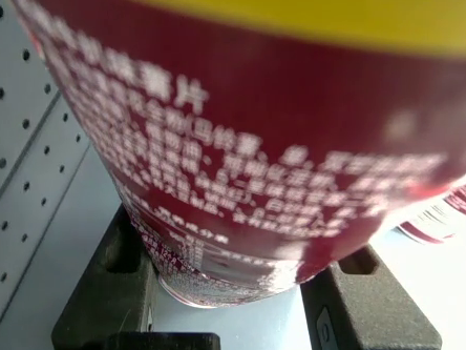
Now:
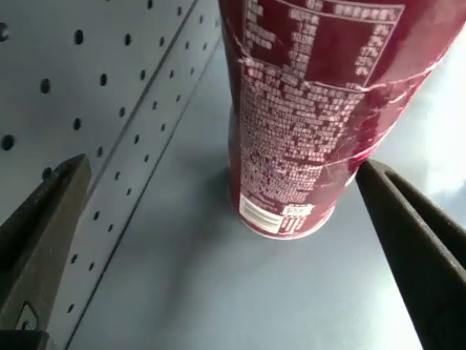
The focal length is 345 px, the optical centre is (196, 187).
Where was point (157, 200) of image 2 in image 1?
[55, 244]
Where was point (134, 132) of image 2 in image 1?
[21, 181]
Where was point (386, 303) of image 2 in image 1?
[273, 332]
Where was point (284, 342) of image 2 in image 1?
out of view
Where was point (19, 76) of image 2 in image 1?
out of view
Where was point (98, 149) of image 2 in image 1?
out of view
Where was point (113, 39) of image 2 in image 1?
out of view
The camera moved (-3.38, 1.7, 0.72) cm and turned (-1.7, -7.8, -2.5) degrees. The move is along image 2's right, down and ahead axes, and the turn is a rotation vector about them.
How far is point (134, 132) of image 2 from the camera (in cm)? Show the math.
In image 1: (21, 181)
Lens distortion: small
With the camera's turn undone = (21, 181) rotated by (1.7, 7.8, 2.5) degrees = (77, 165)
Disparity in x = 77 - 134 = -57 px
Pixels from centre = 77 - 196 = -119 px
Depth = (focal length * move right - pixels from centre * move ahead) / disparity = (345 * (-3.38) - (-119) * 0.72) / (-57) = (-1166.1 - (-85.68)) / (-57) = -1080.42 / (-57) = 19.0 cm
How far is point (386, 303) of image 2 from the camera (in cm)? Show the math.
In image 1: (273, 332)
Lens distortion: small
With the camera's turn undone = (273, 332) rotated by (1.7, 7.8, 2.5) degrees = (316, 330)
Disparity in x = 316 - 386 = -70 px
Pixels from centre = 316 - 196 = 120 px
Depth = (focal length * move right - pixels from centre * move ahead) / disparity = (345 * (-3.38) - 120 * 0.72) / (-70) = (-1166.1 - 86.4) / (-70) = -1252.5 / (-70) = 17.9 cm
